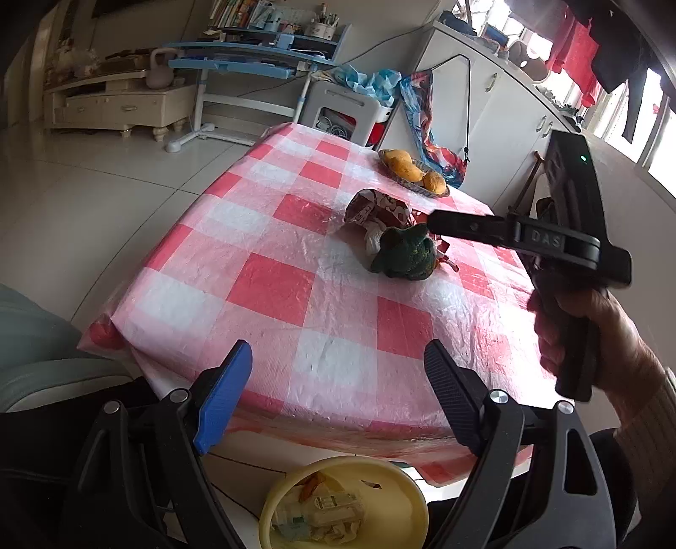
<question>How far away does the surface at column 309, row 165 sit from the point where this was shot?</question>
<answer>35.2 centimeters.</answer>
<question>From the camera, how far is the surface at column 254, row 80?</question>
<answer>112.3 centimeters.</answer>
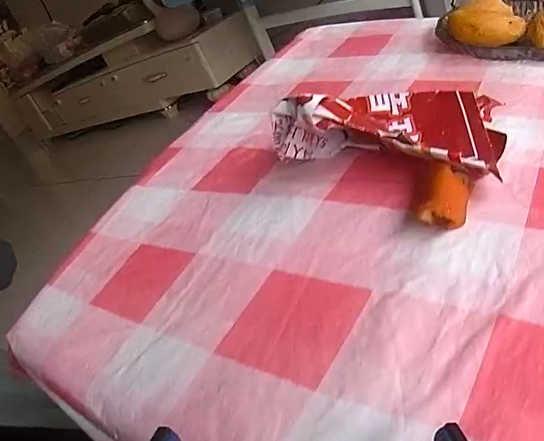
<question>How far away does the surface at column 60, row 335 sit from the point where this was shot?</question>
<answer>25.4 centimeters.</answer>
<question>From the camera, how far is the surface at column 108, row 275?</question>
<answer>28.4 centimeters.</answer>
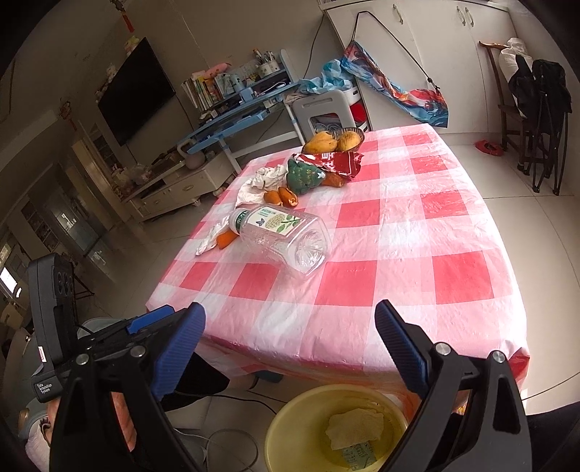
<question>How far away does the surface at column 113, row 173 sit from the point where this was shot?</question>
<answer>216.1 centimeters.</answer>
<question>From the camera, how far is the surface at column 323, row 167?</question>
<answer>34.6 centimeters.</answer>
